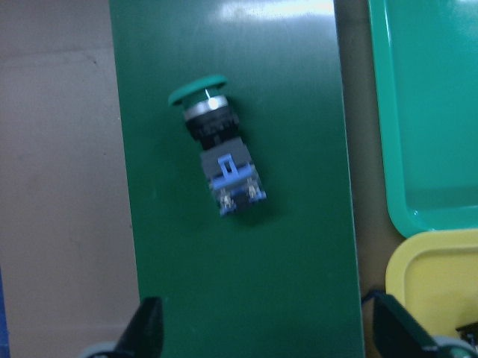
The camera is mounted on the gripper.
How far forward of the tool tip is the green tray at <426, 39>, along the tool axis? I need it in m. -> 0.143m
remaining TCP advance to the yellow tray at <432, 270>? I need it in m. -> 0.134m
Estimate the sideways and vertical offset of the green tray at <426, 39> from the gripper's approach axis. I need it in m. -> 0.143m right, 0.164m up
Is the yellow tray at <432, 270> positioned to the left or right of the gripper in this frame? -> right
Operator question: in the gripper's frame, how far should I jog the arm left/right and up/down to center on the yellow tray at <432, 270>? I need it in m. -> 0.153m right, 0.033m down
